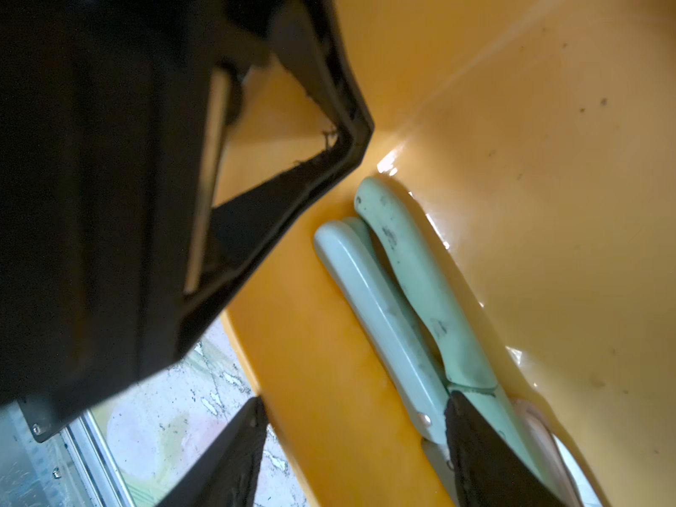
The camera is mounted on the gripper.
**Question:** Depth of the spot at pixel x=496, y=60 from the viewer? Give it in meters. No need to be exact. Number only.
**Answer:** 0.10

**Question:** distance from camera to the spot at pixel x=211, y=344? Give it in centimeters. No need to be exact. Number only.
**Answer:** 19

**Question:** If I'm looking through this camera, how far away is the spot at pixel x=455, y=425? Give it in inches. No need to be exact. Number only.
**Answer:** 3

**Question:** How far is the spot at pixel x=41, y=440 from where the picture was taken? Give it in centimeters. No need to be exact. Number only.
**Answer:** 28

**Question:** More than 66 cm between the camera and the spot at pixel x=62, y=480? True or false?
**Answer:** false

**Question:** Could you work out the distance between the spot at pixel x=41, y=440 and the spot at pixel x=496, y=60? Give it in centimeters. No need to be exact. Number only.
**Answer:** 45

